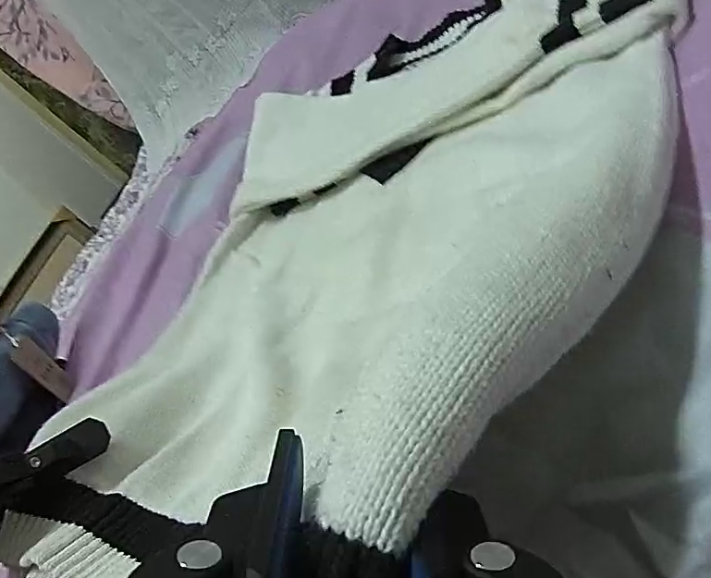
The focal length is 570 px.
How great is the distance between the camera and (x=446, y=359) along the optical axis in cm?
11.2

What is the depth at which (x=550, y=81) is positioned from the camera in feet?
0.874

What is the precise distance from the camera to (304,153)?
431mm

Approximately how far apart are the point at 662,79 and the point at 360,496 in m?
0.206

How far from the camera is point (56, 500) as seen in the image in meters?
0.227

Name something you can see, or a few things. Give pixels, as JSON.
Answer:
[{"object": "white sweater", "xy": [461, 265]}]

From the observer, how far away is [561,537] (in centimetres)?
12.8

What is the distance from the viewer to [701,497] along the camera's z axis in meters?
0.111

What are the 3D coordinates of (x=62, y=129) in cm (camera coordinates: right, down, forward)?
(-101.2, -55.8, 173.4)

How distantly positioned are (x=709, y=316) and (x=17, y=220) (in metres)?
1.958

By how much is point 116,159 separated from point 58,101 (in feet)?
0.987

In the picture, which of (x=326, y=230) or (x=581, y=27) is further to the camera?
(x=326, y=230)

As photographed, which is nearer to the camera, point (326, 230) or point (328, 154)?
point (326, 230)

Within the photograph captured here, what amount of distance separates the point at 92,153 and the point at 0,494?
184.7 cm

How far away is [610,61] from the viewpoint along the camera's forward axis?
0.238 metres

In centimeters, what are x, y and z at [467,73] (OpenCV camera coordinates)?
(6.7, -12.9, 32.0)

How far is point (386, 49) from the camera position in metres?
0.486

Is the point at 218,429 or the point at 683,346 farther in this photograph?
the point at 218,429
